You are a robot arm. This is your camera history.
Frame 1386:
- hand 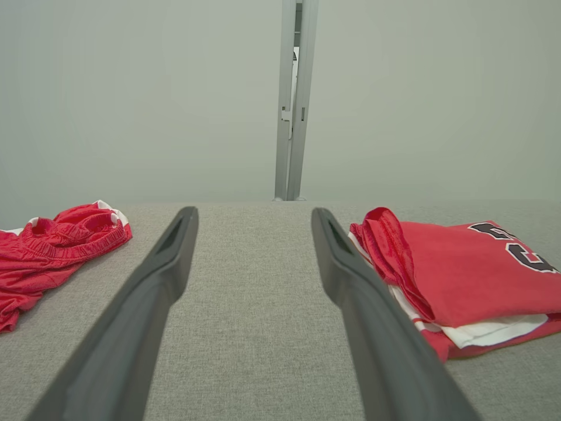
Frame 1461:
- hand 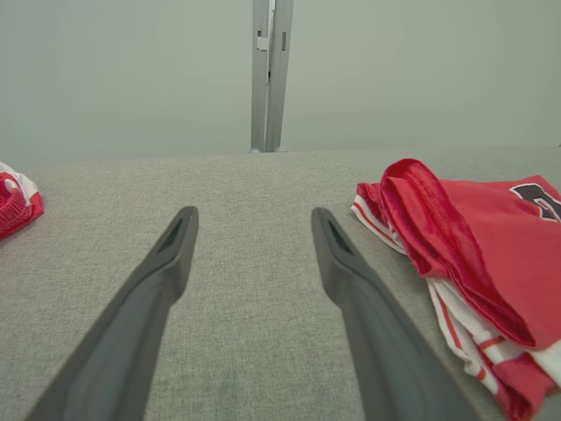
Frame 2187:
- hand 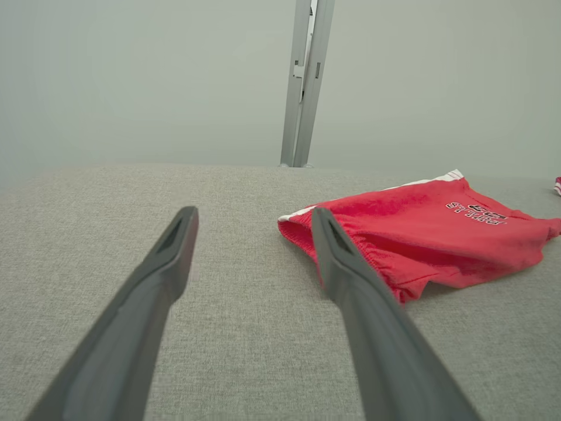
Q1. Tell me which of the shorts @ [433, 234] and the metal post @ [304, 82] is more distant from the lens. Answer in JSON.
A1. {"result": "metal post"}

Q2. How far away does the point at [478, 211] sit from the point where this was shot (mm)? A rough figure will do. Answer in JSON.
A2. {"result_mm": 352}

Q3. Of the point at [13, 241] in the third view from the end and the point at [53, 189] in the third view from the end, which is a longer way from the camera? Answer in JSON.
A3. {"result": "point at [53, 189] in the third view from the end"}

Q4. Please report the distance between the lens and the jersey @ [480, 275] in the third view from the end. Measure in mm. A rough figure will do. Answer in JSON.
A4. {"result_mm": 313}

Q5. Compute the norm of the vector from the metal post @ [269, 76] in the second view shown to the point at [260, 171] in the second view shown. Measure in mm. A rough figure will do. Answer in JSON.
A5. {"result_mm": 375}

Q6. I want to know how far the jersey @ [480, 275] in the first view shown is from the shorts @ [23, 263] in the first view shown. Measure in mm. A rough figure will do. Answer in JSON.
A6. {"result_mm": 474}

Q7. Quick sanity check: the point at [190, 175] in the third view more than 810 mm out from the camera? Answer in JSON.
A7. {"result": false}

